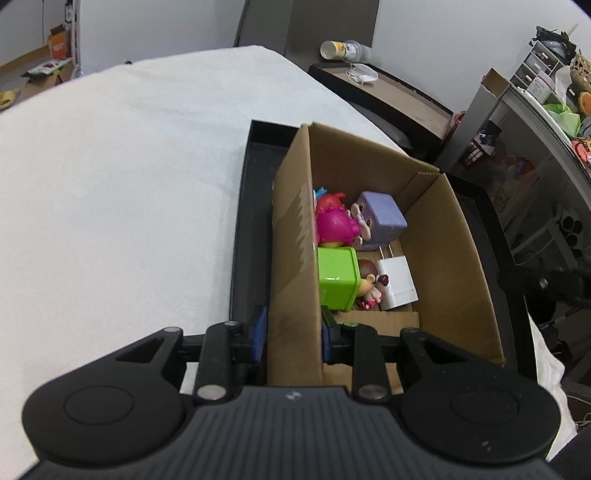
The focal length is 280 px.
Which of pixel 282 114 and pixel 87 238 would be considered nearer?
pixel 87 238

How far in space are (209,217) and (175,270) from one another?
0.214 feet

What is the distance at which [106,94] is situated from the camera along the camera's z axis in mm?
323

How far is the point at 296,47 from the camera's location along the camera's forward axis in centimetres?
63.6

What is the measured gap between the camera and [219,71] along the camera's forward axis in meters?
0.433

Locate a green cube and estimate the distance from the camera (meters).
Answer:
(338,277), 0.197 meters

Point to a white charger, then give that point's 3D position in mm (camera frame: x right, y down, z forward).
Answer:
(397,282), at (98, 33, 243)

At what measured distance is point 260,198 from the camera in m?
0.287

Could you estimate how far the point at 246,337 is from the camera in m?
0.101

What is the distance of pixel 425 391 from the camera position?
5.6cm

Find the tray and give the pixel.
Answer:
[243,229]

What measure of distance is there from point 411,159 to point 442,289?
0.127 metres

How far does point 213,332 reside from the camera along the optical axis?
9.3 cm

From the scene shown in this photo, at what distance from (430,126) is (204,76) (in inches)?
22.75

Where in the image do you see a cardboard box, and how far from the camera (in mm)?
[454, 258], 218 mm

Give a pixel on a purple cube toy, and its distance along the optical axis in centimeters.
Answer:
[380, 218], 24.5 centimeters

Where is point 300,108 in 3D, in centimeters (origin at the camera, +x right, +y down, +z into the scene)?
(1.4, -23.3, 42.4)

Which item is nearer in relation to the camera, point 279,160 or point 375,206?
point 375,206

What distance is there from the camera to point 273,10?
2.323 feet

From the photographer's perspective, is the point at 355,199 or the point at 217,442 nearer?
the point at 217,442

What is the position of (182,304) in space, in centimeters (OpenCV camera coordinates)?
(-8.8, 4.6, 20.7)

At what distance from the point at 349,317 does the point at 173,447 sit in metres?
0.203

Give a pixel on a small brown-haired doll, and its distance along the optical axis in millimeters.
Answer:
(369,280), 226 millimeters
